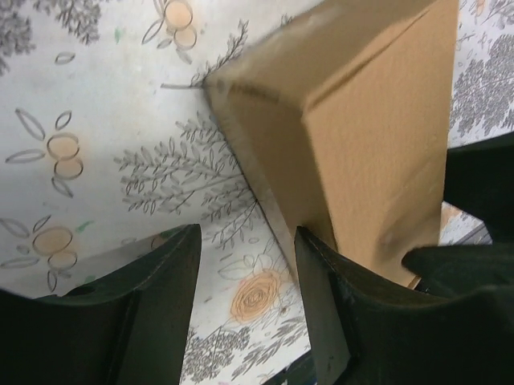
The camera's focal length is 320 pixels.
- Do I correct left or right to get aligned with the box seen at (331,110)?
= right
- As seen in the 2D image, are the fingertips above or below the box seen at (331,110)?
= below
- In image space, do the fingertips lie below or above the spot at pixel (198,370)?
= above
